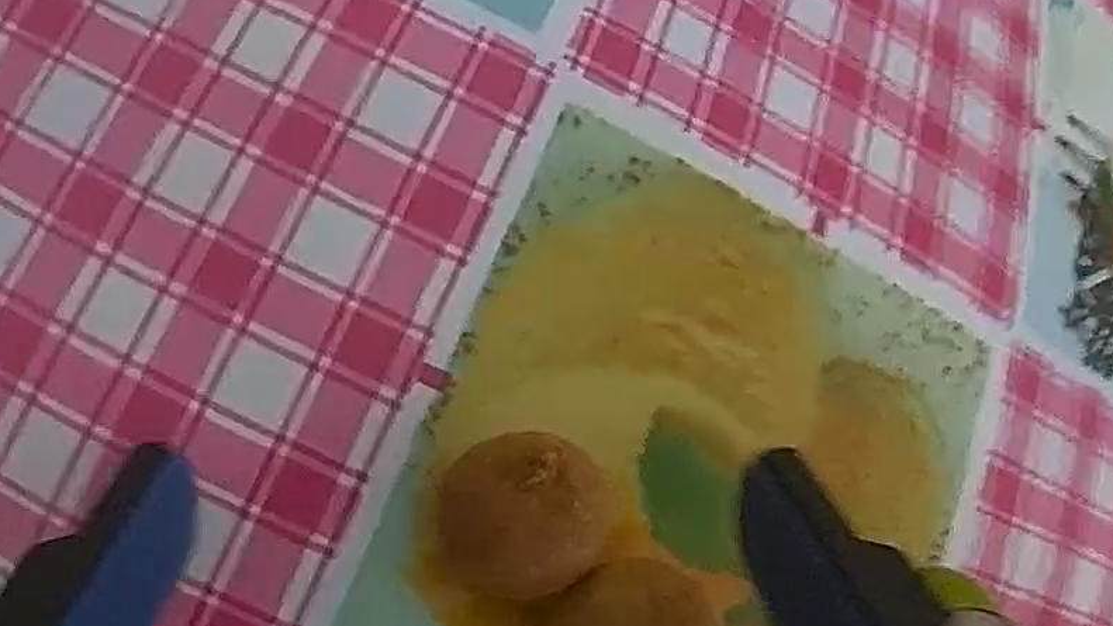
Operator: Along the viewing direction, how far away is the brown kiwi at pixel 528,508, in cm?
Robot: 11 centimeters
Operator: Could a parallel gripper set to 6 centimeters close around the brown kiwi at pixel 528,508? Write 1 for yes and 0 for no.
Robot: 1
